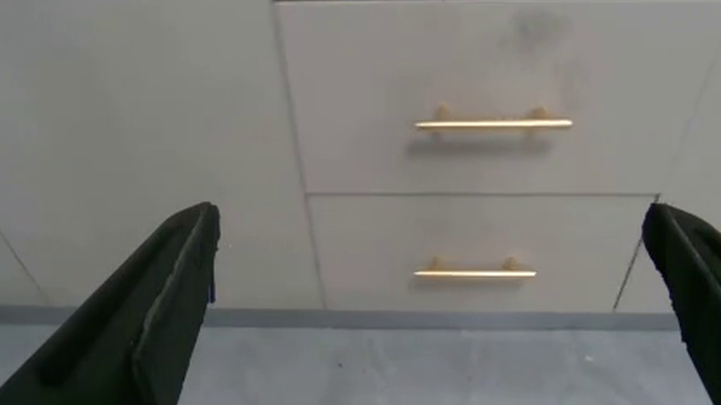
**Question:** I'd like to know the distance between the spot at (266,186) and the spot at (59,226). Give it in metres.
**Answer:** Roughly 0.297 metres

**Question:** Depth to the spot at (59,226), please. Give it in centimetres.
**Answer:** Roughly 76.6 centimetres

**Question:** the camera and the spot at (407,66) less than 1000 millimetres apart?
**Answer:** Yes

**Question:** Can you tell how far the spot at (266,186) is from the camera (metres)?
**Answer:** Roughly 0.696 metres

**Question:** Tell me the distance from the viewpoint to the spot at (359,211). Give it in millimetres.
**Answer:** Roughly 715 millimetres

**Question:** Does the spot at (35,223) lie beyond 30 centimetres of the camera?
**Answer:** Yes

